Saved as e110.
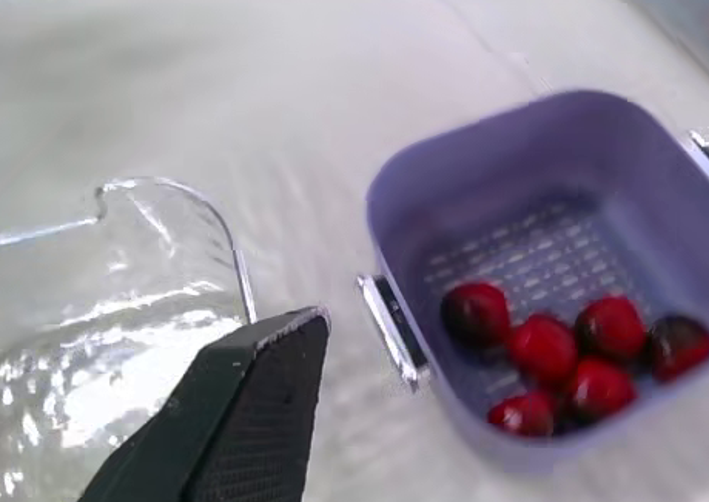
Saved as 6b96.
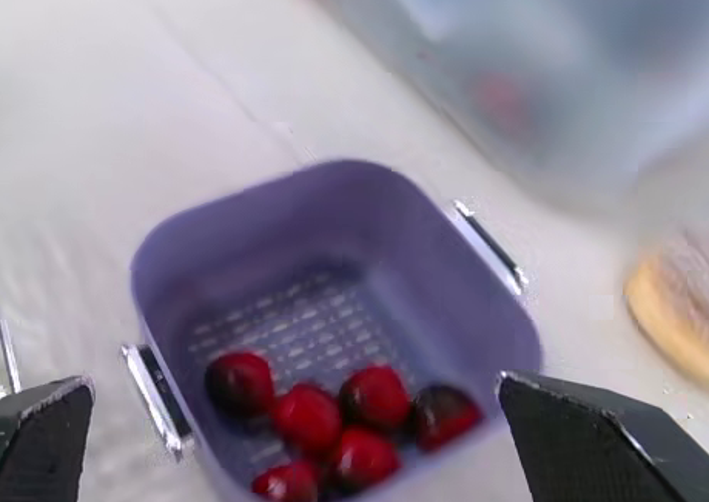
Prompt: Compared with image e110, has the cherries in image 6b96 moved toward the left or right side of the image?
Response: left

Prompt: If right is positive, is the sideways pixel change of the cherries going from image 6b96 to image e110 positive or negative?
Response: positive

